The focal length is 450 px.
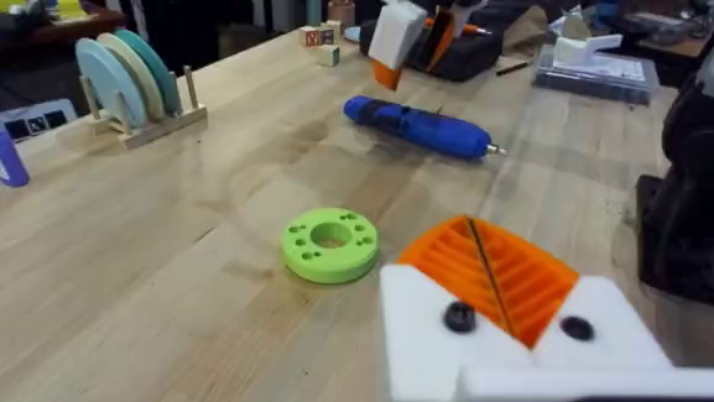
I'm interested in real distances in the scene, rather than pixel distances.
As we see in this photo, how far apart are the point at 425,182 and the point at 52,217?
0.391 meters

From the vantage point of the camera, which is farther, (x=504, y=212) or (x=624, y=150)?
(x=624, y=150)

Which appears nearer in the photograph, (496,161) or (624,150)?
(496,161)

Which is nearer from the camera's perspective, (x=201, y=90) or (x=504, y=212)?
(x=504, y=212)

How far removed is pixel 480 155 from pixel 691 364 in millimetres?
300

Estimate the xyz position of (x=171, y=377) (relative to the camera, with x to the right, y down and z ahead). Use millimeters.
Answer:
(-128, 122, 310)

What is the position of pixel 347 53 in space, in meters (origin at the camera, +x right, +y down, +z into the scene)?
(-0.019, -0.292, 0.900)

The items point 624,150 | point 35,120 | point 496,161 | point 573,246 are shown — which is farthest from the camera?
point 35,120

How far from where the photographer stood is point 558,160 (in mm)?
589

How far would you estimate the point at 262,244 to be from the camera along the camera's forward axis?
427mm

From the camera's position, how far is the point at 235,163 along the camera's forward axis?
21.36 inches

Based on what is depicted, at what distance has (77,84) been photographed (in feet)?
4.740

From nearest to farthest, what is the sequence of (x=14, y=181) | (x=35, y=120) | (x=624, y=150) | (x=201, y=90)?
(x=14, y=181) → (x=624, y=150) → (x=201, y=90) → (x=35, y=120)

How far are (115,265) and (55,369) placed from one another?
0.104 m

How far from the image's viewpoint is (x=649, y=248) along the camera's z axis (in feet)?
1.413

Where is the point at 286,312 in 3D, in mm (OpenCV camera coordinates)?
(-57, 89, 361)

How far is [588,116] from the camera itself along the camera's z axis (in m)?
0.706

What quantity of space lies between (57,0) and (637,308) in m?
1.670

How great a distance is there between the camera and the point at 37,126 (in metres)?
1.371

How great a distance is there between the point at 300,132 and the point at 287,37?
1.479ft

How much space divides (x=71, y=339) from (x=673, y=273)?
0.504 meters

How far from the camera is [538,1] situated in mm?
1665

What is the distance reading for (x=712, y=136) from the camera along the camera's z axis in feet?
1.156
